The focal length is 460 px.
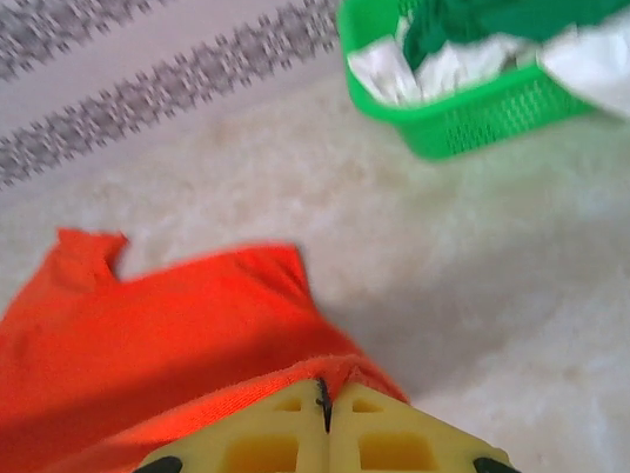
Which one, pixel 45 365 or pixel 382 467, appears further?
pixel 45 365

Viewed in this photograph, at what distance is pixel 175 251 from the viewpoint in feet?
1.736

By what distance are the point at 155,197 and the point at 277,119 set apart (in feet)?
0.622

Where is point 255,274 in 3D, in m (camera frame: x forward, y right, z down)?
(0.446, -0.057, 0.036)

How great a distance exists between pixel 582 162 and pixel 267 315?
30.2cm

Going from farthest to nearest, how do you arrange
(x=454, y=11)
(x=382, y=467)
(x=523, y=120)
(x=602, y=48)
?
(x=523, y=120) → (x=454, y=11) → (x=602, y=48) → (x=382, y=467)

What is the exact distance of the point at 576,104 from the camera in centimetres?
38.5

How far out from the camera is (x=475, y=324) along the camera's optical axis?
13.43 inches

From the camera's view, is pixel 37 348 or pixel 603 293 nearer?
pixel 603 293

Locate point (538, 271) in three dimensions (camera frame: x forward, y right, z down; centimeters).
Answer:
(34.5, 17.0, 2.6)

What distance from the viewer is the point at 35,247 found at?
65.9 cm

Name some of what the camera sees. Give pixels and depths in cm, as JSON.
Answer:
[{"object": "basket", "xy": [480, 110], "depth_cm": 37.4}, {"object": "orange cloth", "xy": [162, 345], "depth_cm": 44.6}]

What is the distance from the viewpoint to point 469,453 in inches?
2.50

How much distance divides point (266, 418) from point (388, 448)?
0.020 metres

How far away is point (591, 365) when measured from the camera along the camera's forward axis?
29.4 centimetres

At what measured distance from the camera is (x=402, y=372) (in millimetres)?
342

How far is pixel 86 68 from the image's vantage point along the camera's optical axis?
590 millimetres

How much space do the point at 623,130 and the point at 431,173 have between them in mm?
165
